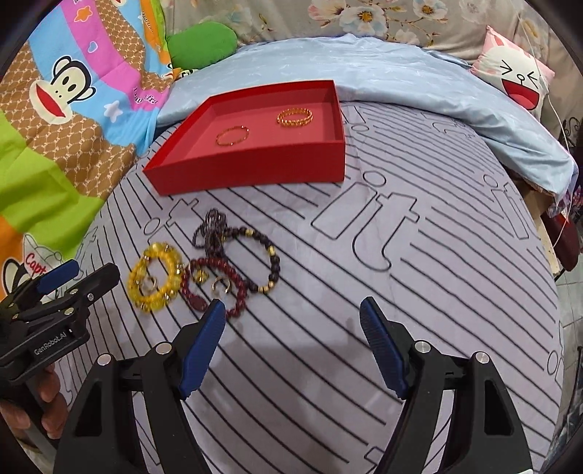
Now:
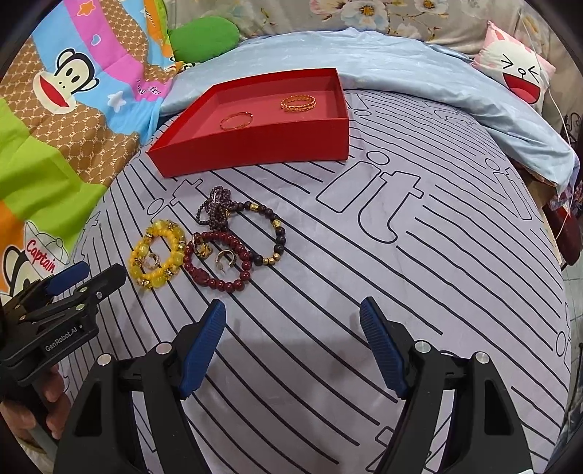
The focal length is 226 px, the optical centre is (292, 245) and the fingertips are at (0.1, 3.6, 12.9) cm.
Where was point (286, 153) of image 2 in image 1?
[282, 175]
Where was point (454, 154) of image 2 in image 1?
[452, 172]
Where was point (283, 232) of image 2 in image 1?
[278, 260]
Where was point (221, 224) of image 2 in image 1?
[217, 250]
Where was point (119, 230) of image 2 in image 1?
[116, 249]
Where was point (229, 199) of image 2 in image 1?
[225, 223]
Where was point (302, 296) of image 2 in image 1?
[298, 325]
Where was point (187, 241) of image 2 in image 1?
[184, 265]
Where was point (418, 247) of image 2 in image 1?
[412, 274]
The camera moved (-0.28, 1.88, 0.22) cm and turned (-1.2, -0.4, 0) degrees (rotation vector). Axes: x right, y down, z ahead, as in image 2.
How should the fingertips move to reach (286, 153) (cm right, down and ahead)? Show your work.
In image 1: (282, 175)
Lens distortion: too large to triangulate
Depth by eye ≈ 22.0 cm
Right of the camera ≈ -0.6 cm
Down from the camera ≈ -9.5 cm
From the fingertips = (right, down, depth) - fingertips = (-0.6, -9.5, 22.0) - (0.1, 3.6, 12.9) = (-0.7, -13.1, 9.1) cm
Would the fingertips close on that exact spot? no
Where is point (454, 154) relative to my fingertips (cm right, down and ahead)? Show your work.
In image 1: (452, 172)
Lens distortion: too large to triangulate
Depth by eye ≈ 21.3 cm
Right of the camera ≈ 20.3 cm
Down from the camera ≈ -11.4 cm
From the fingertips = (right, down, depth) - fingertips = (20.3, -11.4, 21.3) - (0.1, 3.6, 12.9) = (20.2, -15.0, 8.4) cm
Would the fingertips close on that exact spot? no
